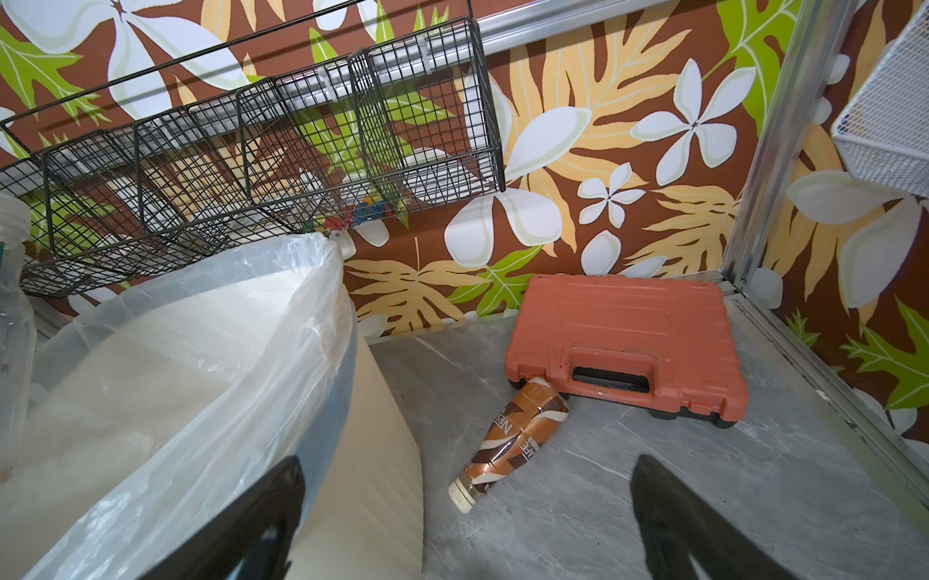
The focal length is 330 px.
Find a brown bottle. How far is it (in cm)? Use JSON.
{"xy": [513, 436], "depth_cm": 36.6}
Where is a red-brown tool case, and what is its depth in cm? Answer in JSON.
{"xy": [623, 341], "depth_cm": 41.6}
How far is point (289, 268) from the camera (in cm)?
29.2
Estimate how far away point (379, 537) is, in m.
0.250
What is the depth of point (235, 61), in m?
0.371
